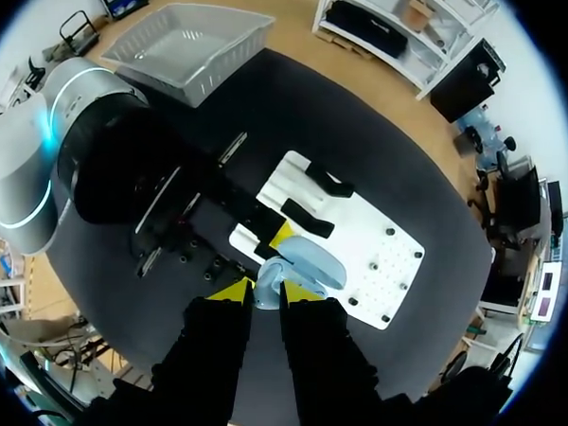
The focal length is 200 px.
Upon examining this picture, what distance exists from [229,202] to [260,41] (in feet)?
1.185

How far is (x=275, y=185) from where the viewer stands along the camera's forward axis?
0.272 m

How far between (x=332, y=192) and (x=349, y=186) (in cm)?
2.6

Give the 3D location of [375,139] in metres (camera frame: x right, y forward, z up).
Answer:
(0.163, 0.312, 0.128)

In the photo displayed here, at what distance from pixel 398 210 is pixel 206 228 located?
30.1cm

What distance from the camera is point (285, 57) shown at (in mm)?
318

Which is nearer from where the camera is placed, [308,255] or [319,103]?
[308,255]

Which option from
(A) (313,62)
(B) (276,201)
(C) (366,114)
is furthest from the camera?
(A) (313,62)

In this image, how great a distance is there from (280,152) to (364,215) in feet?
0.511

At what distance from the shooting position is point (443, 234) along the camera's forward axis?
1.015 feet

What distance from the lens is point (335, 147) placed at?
29.8cm

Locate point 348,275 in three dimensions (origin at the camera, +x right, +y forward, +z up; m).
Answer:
(0.094, 0.271, -0.090)

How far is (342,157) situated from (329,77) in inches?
52.20

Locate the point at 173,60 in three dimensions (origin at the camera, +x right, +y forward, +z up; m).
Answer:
(-0.236, 0.291, 0.335)

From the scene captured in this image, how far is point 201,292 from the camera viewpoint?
0.805 ft

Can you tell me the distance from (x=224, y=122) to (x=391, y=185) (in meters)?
0.291

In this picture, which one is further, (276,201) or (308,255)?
(276,201)

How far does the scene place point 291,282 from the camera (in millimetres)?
116

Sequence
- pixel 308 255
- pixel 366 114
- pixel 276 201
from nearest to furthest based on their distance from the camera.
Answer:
pixel 308 255 → pixel 276 201 → pixel 366 114

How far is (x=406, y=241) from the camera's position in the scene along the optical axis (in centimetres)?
29.0

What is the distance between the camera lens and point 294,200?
10.75 inches

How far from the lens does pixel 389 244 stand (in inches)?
11.22
